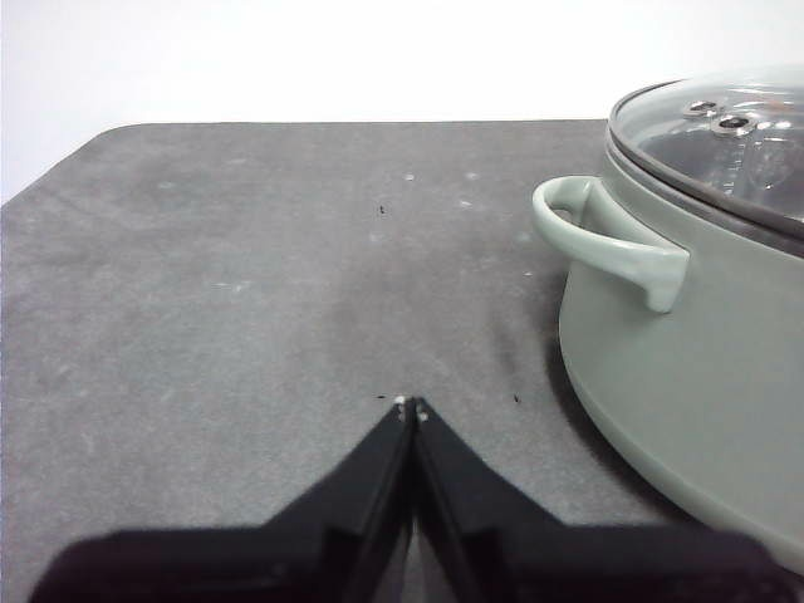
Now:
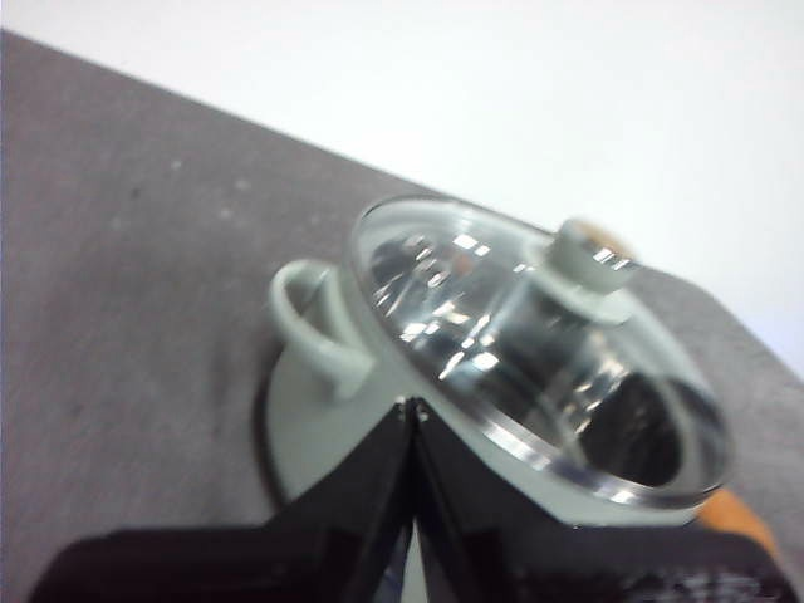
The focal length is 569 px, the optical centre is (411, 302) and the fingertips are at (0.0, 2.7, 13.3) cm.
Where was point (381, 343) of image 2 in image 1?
[694, 224]
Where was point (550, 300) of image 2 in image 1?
out of view
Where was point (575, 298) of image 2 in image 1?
out of view
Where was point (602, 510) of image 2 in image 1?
out of view
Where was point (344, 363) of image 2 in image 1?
[649, 262]
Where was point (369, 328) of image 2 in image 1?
[671, 215]
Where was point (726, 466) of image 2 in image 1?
out of view
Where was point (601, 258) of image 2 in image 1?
out of view
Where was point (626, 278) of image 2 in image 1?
out of view
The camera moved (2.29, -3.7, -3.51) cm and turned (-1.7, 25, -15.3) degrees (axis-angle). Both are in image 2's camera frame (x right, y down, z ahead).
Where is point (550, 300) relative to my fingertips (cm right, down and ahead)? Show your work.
Match in image 1: out of view, so can't triangulate
Depth: about 32.4 cm
Right of the camera = (x - centre x) * depth / focal length = (550 - 411) * 32.4 / 569 = 7.9 cm
Down from the camera = (y - centre y) * depth / focal length = (300 - 302) * 32.4 / 569 = -0.1 cm
Offset = (right, down, depth) - fingertips = (7.9, -0.1, 32.4) - (0.0, 2.7, 13.3) = (7.9, -2.8, 19.1) cm
Is that point where the fingertips would close? no
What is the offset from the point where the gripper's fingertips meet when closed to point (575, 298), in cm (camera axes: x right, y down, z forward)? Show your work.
Match in image 1: out of view, so can't triangulate
Depth: about 28.2 cm
Right of the camera = (x - centre x) * depth / focal length = (575 - 411) * 28.2 / 569 = 8.1 cm
Down from the camera = (y - centre y) * depth / focal length = (298 - 302) * 28.2 / 569 = -0.2 cm
Offset = (right, down, depth) - fingertips = (8.1, -0.2, 28.2) - (0.0, 2.7, 13.3) = (8.1, -2.9, 14.9) cm
Is that point where the fingertips would close? no
